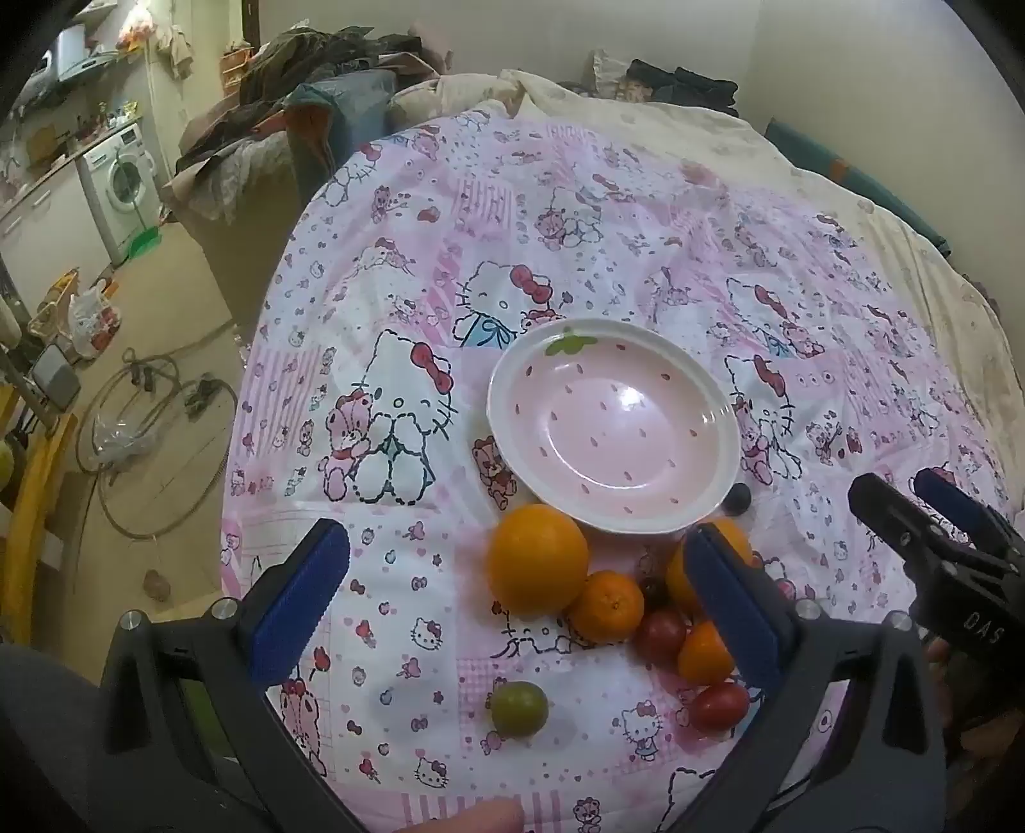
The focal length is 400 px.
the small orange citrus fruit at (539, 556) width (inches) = 2.1
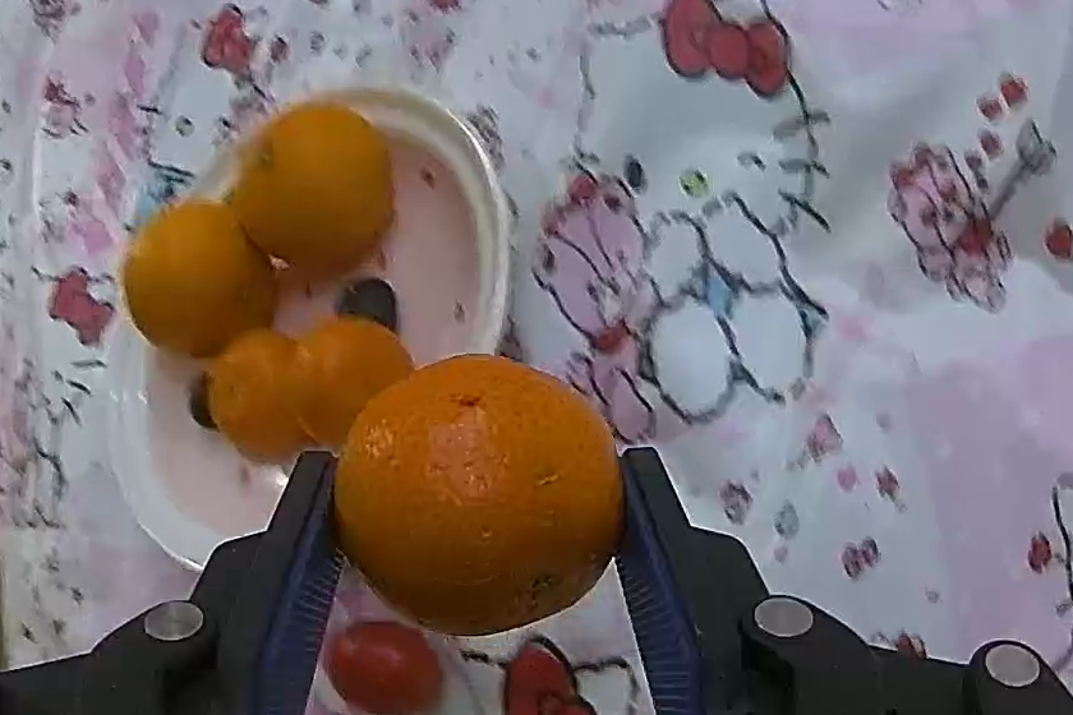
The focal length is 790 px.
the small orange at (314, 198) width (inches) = 2.3
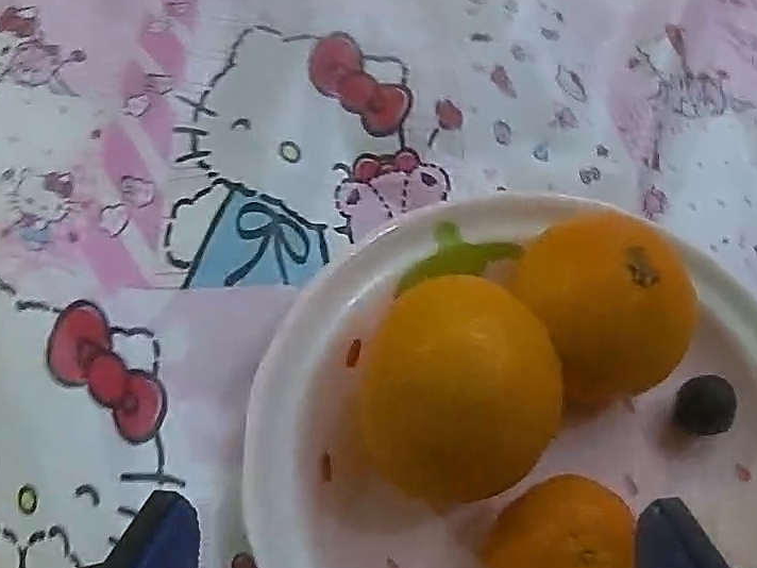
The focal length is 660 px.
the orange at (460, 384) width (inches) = 2.1
